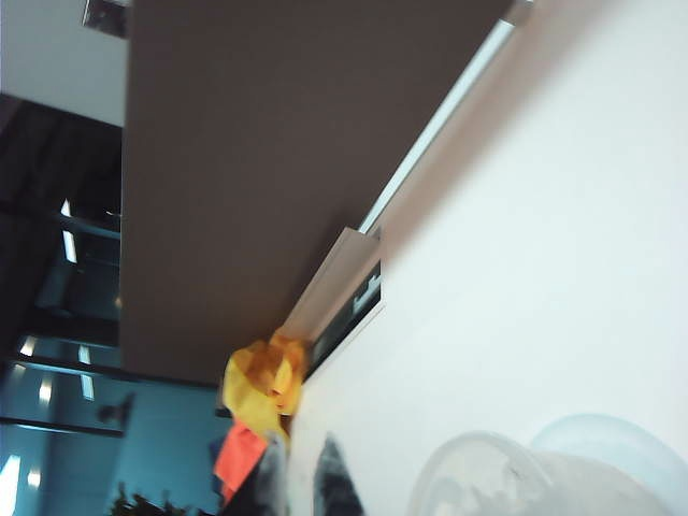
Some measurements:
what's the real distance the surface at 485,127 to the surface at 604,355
roughly 0.264 m
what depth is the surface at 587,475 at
roughly 0.244 m
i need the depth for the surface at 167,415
roughly 3.157 m
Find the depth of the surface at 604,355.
roughly 0.283 m
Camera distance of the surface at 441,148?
roughly 0.554 m
